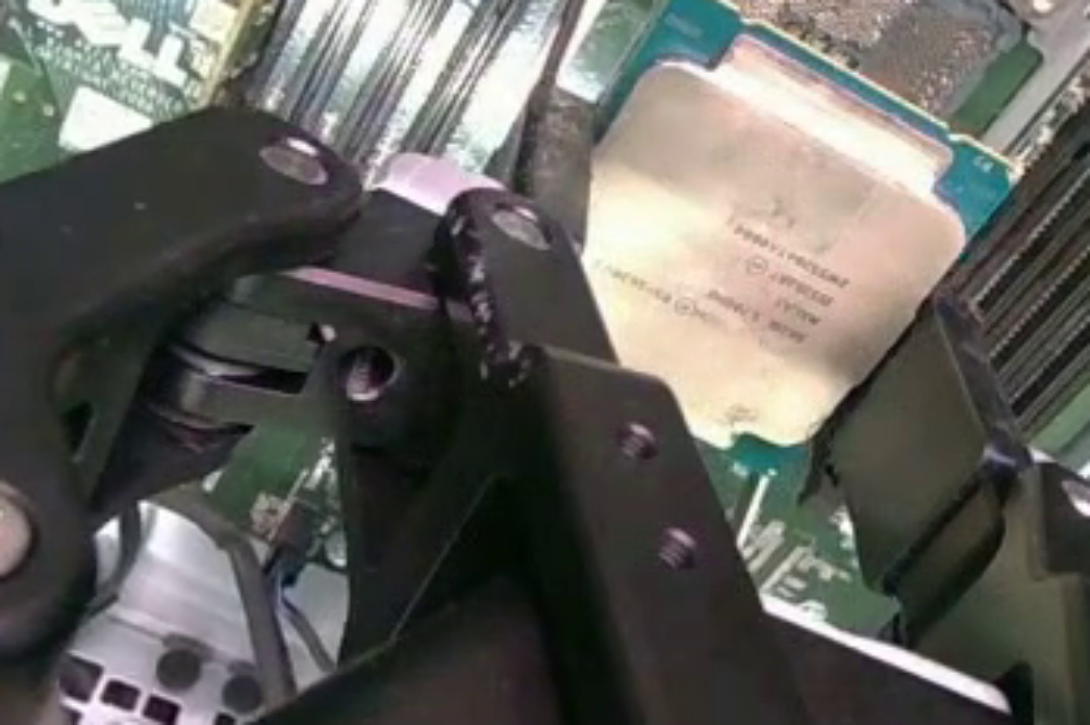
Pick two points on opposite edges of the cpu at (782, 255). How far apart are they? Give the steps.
Physical span ~ 4.3 cm
Edge pixels: (595, 147), (906, 327)
Apparent span = sqrt((906 - 595)**2 + (327 - 147)**2) = 359 px
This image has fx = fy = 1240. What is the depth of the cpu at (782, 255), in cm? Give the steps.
Distance from the camera = focal length * physical span / apparent span = 1240 * 4.3 / 359 = 14.9 cm
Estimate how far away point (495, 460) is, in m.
0.089
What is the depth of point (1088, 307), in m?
0.227
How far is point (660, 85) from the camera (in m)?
0.130
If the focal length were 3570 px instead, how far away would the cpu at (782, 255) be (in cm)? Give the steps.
Distance from the camera = focal length * physical span / apparent span = 3570 * 4.3 / 359 = 42.8 cm
